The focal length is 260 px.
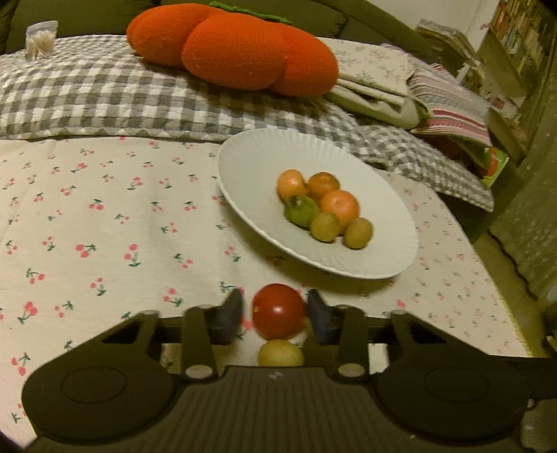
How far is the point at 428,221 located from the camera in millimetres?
360

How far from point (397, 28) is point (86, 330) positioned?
120.8 centimetres

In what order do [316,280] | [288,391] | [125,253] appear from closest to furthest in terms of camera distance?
[288,391] < [125,253] < [316,280]

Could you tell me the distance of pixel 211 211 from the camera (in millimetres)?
221

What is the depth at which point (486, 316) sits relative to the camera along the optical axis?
0.256 metres

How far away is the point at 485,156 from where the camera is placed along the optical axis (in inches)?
22.67

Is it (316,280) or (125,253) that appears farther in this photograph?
(316,280)

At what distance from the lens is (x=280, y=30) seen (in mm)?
279

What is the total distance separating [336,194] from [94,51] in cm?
48.7

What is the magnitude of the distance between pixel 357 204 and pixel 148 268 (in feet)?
0.626

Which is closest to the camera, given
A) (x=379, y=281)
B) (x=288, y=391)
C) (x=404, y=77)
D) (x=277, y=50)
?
(x=288, y=391)

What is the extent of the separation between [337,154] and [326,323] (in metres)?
0.259

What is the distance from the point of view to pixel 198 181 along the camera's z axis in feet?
0.797

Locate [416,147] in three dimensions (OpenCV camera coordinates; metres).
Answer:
(0.307, -0.189, 0.481)

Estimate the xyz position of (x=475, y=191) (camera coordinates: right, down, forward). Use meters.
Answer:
(0.578, -0.124, 0.575)

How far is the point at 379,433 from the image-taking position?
0.039 m

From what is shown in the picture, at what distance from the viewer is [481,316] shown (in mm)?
252

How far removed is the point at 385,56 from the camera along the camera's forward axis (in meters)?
0.510

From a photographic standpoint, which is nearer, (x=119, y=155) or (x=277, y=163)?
(x=119, y=155)

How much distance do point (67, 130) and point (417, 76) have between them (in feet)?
2.479

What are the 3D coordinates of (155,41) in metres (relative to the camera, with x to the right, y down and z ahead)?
(-0.147, -0.237, 0.228)

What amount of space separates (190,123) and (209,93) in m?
0.056

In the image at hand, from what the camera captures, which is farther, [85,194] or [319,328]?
[85,194]
